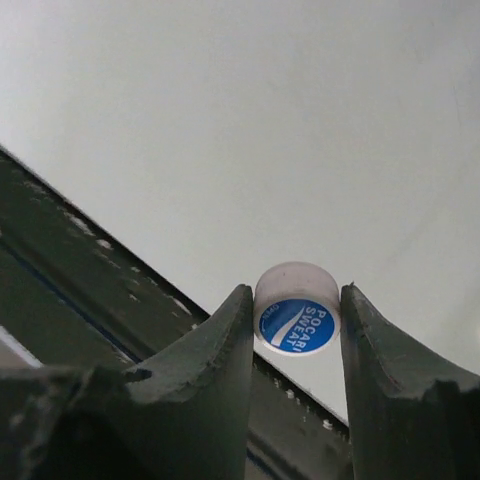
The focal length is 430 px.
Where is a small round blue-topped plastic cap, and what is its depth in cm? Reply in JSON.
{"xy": [297, 294], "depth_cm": 13.1}
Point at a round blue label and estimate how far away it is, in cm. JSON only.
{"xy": [297, 322], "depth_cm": 13.5}
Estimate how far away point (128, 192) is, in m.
0.320
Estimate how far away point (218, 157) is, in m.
0.301
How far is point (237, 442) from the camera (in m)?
0.109
